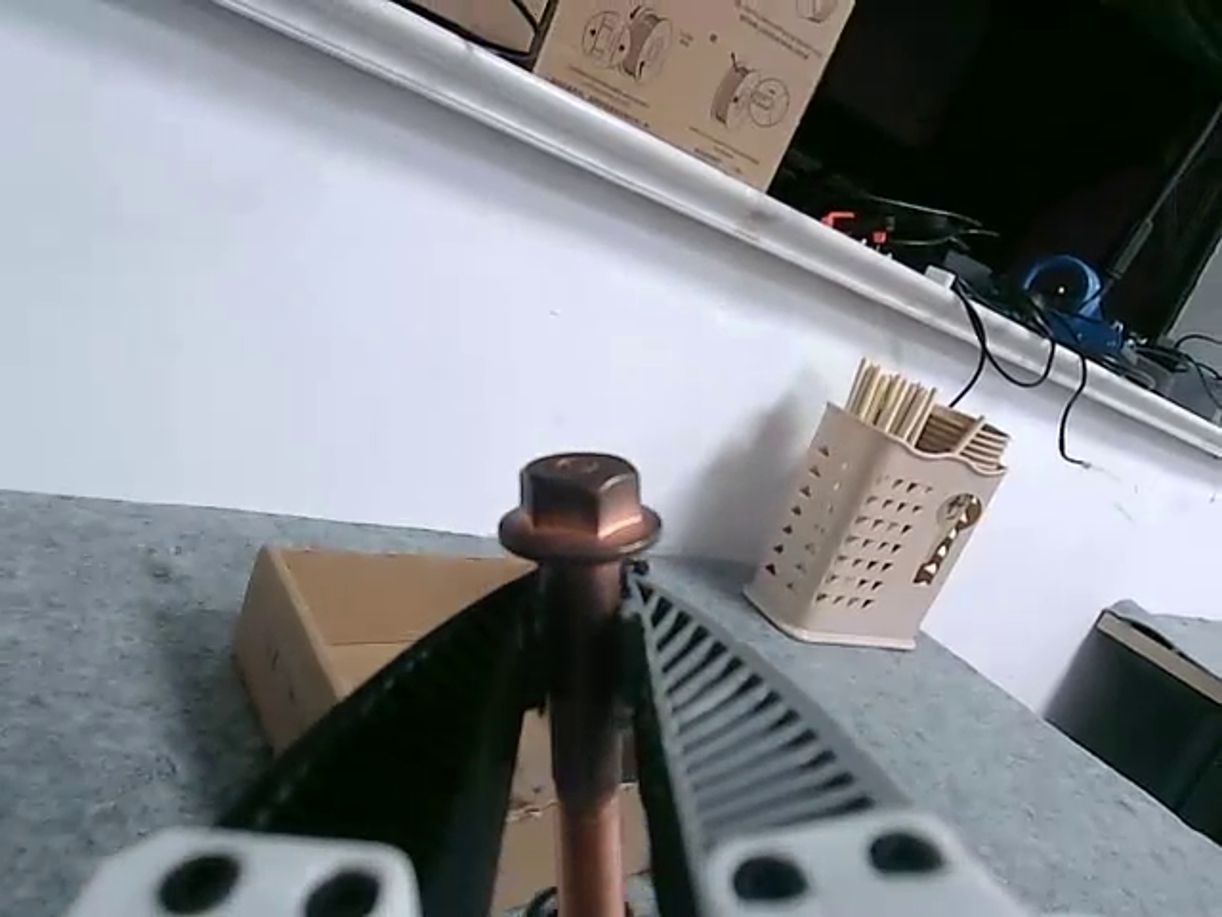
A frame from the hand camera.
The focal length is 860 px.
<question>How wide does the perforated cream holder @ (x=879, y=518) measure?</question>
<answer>5.5 inches.</answer>
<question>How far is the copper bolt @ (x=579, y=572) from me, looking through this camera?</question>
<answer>4.6 inches.</answer>
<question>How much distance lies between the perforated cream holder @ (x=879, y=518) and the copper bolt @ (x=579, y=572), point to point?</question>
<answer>20.4 inches.</answer>
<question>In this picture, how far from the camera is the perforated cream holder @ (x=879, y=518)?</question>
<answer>23.5 inches.</answer>
